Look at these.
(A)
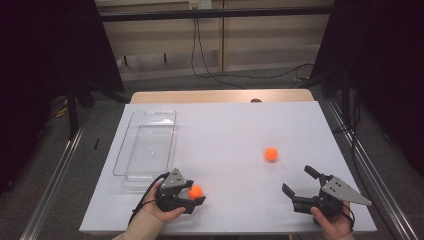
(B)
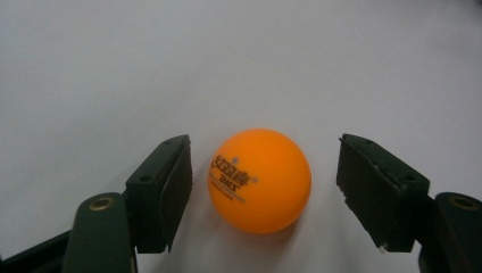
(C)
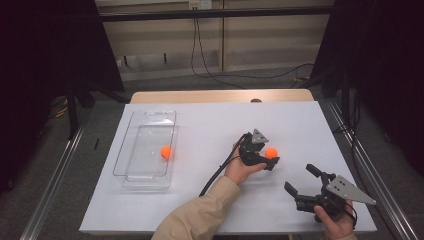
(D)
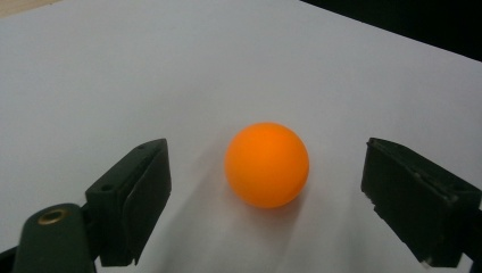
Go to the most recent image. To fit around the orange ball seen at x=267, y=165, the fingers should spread 37 millimeters.
